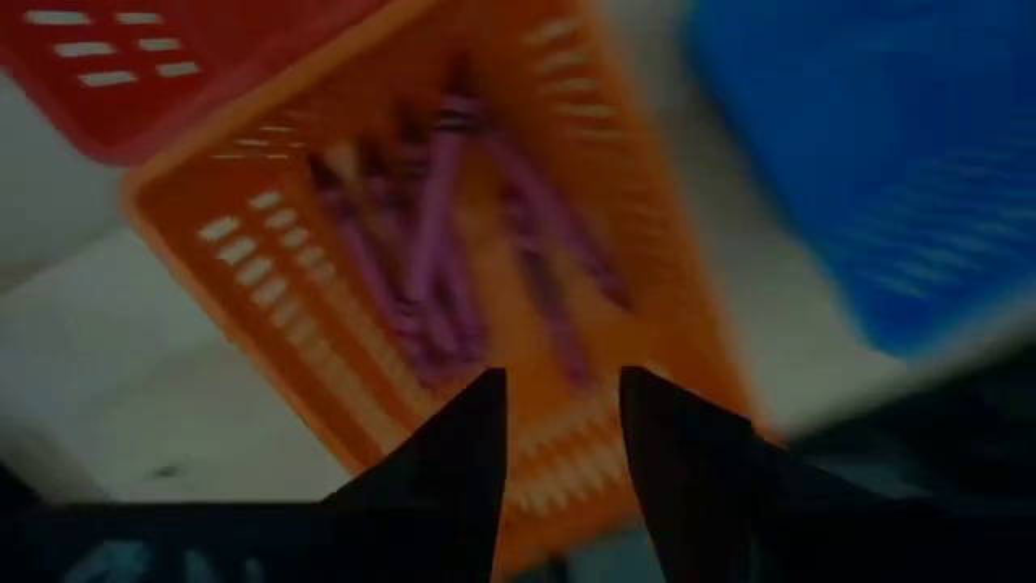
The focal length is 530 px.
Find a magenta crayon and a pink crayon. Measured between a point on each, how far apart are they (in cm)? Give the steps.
Magenta crayon: at (523, 229), depth ≈ 17.8 cm
Pink crayon: at (340, 208), depth ≈ 16.9 cm
Offset across the image ≈ 5.9 cm
Depth offset = 17.8 - 16.9 = 0.9 cm
Distance = √(offset across the image² + depth offset²) = √(5.9² + 0.9²) = 6.0 cm
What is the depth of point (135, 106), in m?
0.12
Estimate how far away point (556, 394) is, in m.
0.20
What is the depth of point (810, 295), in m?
0.20
